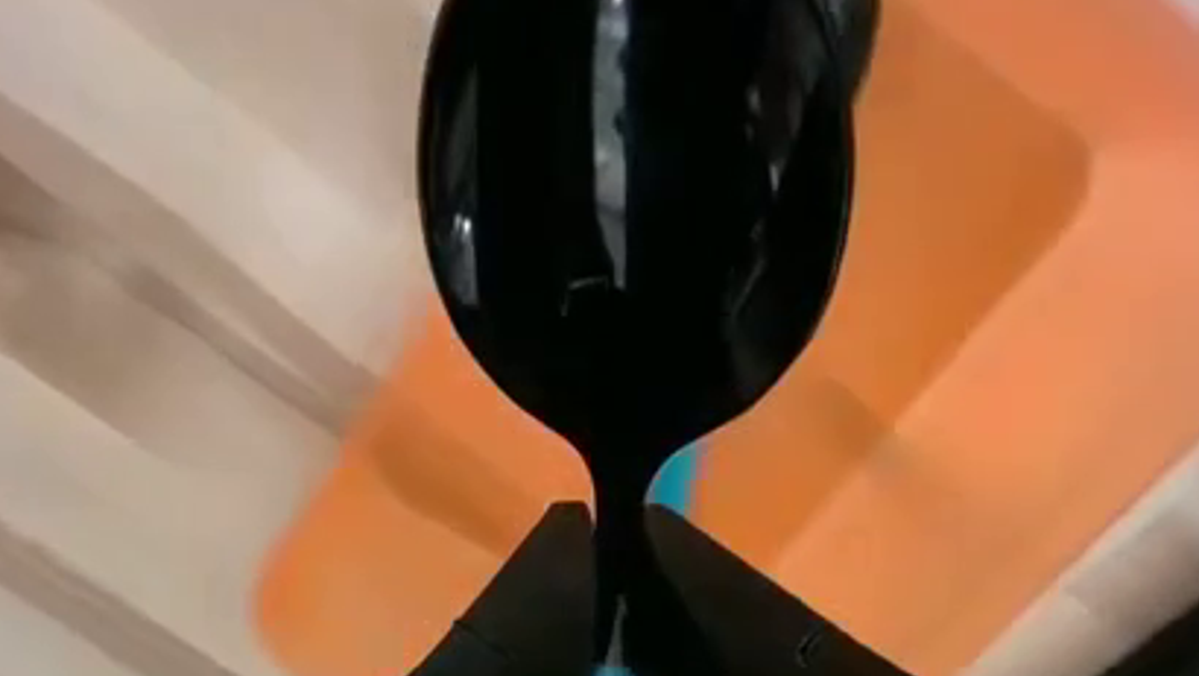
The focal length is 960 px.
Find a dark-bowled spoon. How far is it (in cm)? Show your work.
Location: (638, 165)
Opposite edges: (425, 212), (836, 267)
Span in the image = √((836 − 425)² + (267 − 212)²) = 415 px
True span ≈ 4.1 cm
Distance = focal length × true span / span in the image = 960 × 4.1 / 415 = 9.5 cm
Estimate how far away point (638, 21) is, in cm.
8.8
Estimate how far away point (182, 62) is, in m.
0.214
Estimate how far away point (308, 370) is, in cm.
24.0
